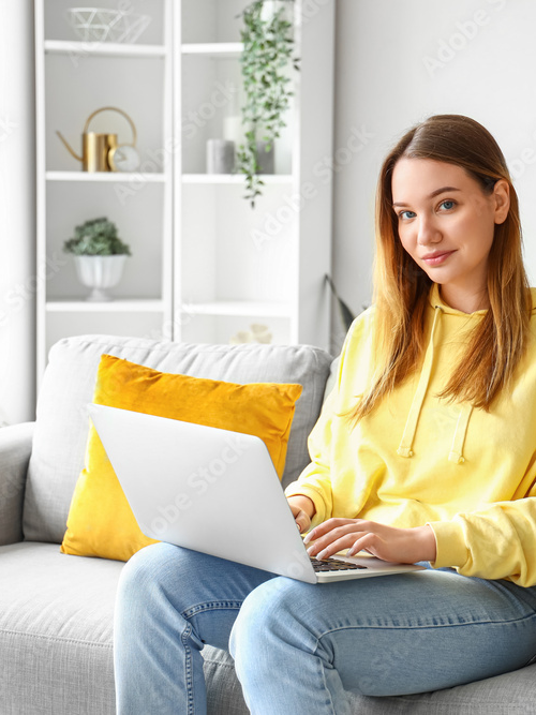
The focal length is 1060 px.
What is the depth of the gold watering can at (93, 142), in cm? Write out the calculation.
Opposite edges: (55, 133), (136, 133)
Real size ≈ 27.8 cm
Size in pixels = 136 − 55 = 81 px
Depth = focal length × real size ÷ size in pixels = 1060 × 27.8 ÷ 81 = 363.8 cm
